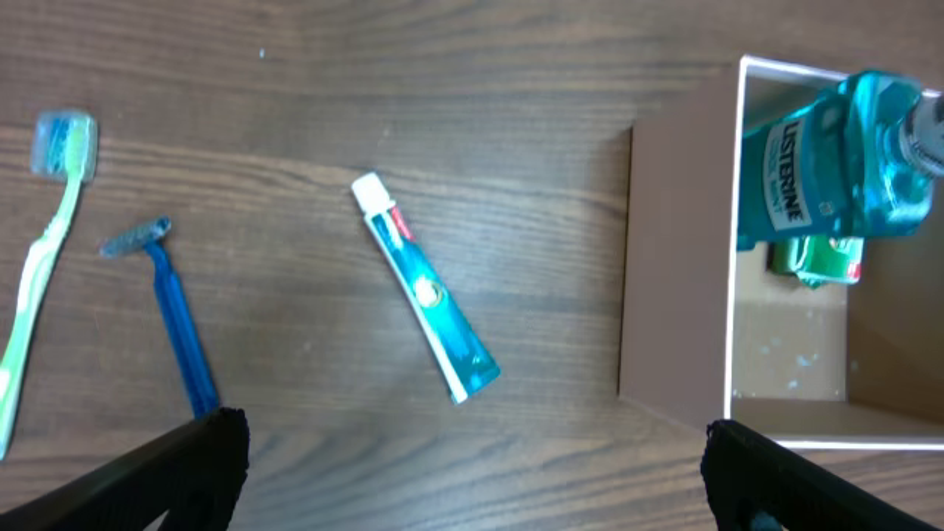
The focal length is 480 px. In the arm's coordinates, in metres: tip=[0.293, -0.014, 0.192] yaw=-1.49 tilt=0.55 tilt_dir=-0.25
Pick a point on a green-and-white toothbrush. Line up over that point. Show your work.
Green-and-white toothbrush: at (67, 130)
Where the gripper would land: (406, 342)
Gap right in the image ~ -0.180 m
Gap up in the image ~ 0.113 m
Image right, in the arm's axes = (cos(yaw), sin(yaw)) = (cos(-1.49), sin(-1.49)) = (0.081, -0.997)
Image up, in the arm's axes = (-sin(yaw), cos(yaw)) = (0.997, 0.081)
Move = gap right * image right + gap up * image up = -0.180 * (0.081, -0.997) + 0.113 * (0.997, 0.081) = (0.098, 0.189) m
Goal = tip + move = (0.293, -0.014) + (0.098, 0.189) = (0.391, 0.175) m
Distance to move = sqrt(0.098**2 + 0.189**2) = 0.213 m
Already lined up (within 0.02 m)? 0.213 >= 0.02, so no
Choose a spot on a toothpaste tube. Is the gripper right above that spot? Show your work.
Toothpaste tube: at (466, 363)
Where the gripper would land: (406, 342)
Gap right in the image ~ 0.035 m
Gap up in the image ~ -0.012 m
Image right, in the arm's axes = (cos(yaw), sin(yaw)) = (cos(-1.49), sin(-1.49)) = (0.081, -0.997)
Image up, in the arm's axes = (-sin(yaw), cos(yaw)) = (0.997, 0.081)
Move = gap right * image right + gap up * image up = 0.035 * (0.081, -0.997) + (-0.012) * (0.997, 0.081) = (-0.009, -0.036) m
Goal = tip + move = (0.293, -0.014) + (-0.009, -0.036) = (0.284, -0.050) m
Distance to move = sqrt((-0.009)**2 + (-0.036)**2) = 0.037 m
Lined up (within 0.02 m)? 0.037 >= 0.02, so no
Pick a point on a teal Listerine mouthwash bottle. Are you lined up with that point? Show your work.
Teal Listerine mouthwash bottle: at (844, 161)
Where the gripper would land: (406, 342)
Gap right in the image ~ 0.184 m
Gap up in the image ~ 0.089 m
Image right, in the arm's axes = (cos(yaw), sin(yaw)) = (cos(-1.49), sin(-1.49)) = (0.081, -0.997)
Image up, in the arm's axes = (-sin(yaw), cos(yaw)) = (0.997, 0.081)
Move = gap right * image right + gap up * image up = 0.184 * (0.081, -0.997) + 0.089 * (0.997, 0.081) = (0.104, -0.176) m
Goal = tip + move = (0.293, -0.014) + (0.104, -0.176) = (0.397, -0.190) m
Distance to move = sqrt(0.104**2 + (-0.176)**2) = 0.204 m
Lined up (within 0.02 m)? 0.204 >= 0.02, so no
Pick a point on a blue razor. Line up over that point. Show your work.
Blue razor: at (142, 238)
Where the gripper would land: (406, 342)
Gap right in the image ~ -0.144 m
Gap up in the image ~ 0.058 m
Image right, in the arm's axes = (cos(yaw), sin(yaw)) = (cos(-1.49), sin(-1.49)) = (0.081, -0.997)
Image up, in the arm's axes = (-sin(yaw), cos(yaw)) = (0.997, 0.081)
Move = gap right * image right + gap up * image up = -0.144 * (0.081, -0.997) + 0.058 * (0.997, 0.081) = (0.046, 0.148) m
Goal = tip + move = (0.293, -0.014) + (0.046, 0.148) = (0.339, 0.134) m
Distance to move = sqrt(0.046**2 + 0.148**2) = 0.155 m
Already lined up (within 0.02 m)? 0.155 >= 0.02, so no
